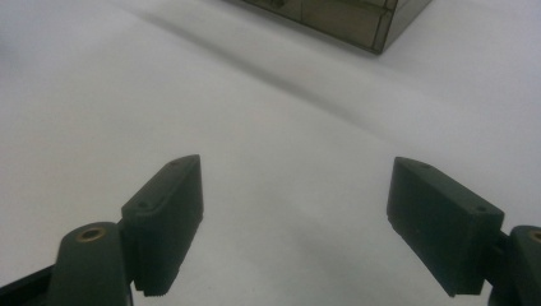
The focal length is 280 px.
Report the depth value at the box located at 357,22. Roughly 230 mm.
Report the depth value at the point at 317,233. Roughly 160 mm.
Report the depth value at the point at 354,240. Roughly 157 mm.
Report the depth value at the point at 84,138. Roughly 208 mm.
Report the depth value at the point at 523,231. Roughly 61 mm.
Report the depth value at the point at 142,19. Roughly 291 mm.
